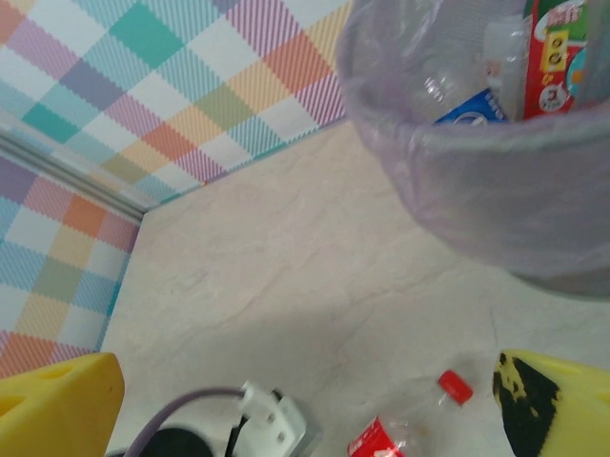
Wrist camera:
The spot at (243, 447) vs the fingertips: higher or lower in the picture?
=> lower
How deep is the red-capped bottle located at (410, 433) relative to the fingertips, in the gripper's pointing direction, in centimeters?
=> 19 centimeters
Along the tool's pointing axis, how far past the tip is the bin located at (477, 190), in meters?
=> 0.10 meters
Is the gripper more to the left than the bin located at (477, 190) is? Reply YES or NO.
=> YES
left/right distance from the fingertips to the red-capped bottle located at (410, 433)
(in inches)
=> 4 inches right
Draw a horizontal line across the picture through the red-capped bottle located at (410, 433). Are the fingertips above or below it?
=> above
